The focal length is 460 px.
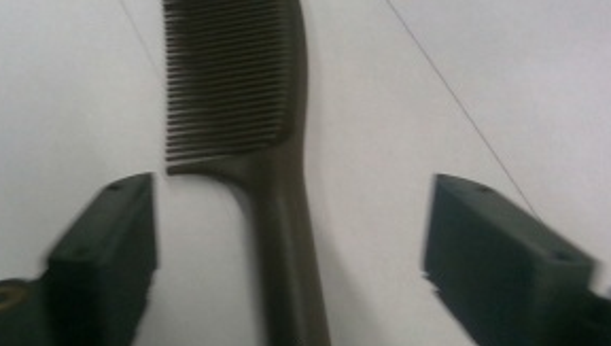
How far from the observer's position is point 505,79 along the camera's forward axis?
180mm

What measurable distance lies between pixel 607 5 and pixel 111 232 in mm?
204

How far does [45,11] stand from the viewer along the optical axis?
0.559 feet

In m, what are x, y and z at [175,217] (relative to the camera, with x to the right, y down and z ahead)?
(-0.044, 0.015, 0.152)

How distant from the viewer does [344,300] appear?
0.150 m

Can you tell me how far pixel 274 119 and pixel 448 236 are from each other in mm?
82

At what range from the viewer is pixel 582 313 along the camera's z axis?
0.071 metres

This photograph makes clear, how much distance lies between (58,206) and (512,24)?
0.180 meters

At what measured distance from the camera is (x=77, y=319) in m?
0.066

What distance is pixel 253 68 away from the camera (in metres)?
0.166

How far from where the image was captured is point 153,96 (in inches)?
6.47

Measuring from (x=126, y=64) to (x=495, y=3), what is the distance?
144 mm

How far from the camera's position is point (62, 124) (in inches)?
6.23

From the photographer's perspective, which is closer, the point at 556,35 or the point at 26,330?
the point at 26,330

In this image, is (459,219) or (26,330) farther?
(459,219)

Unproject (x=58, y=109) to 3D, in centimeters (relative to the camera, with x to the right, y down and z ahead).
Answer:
(-9.0, -2.3, 16.0)

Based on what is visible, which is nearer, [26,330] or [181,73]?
[26,330]
